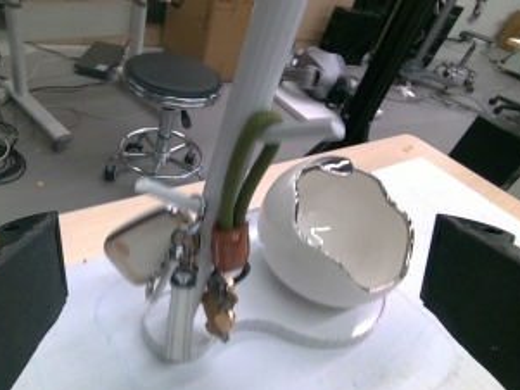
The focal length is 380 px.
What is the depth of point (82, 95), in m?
1.862
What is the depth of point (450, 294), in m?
0.087
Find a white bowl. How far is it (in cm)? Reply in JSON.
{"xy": [336, 232], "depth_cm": 37.0}
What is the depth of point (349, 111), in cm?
144.3
